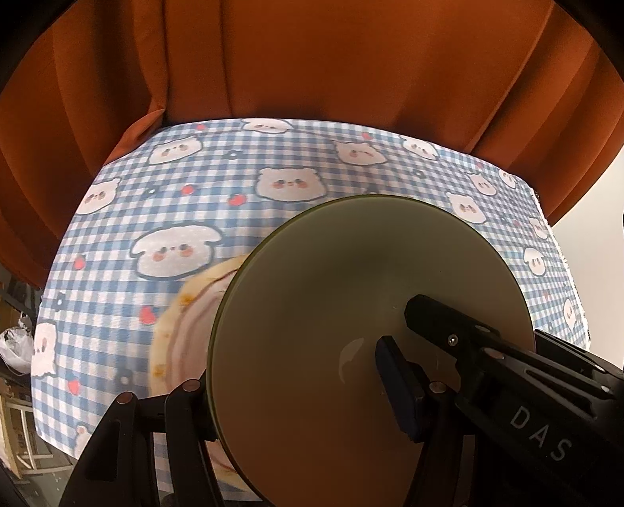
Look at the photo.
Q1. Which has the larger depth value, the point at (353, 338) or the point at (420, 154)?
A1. Of the pair the point at (353, 338) and the point at (420, 154), the one farther out is the point at (420, 154).

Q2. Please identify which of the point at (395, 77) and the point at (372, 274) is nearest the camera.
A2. When the point at (395, 77) and the point at (372, 274) are compared by distance to the camera, the closer is the point at (372, 274).

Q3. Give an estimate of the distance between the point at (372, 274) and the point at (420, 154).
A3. The distance of the point at (372, 274) from the point at (420, 154) is about 477 millimetres.

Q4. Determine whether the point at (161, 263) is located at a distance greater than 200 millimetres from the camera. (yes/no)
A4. yes

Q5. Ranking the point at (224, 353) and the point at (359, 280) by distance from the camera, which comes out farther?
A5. Of the point at (224, 353) and the point at (359, 280), the one sitting further away is the point at (359, 280).

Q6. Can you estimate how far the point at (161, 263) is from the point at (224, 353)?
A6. In the real scene, the point at (224, 353) and the point at (161, 263) are separated by 230 millimetres, point to point.

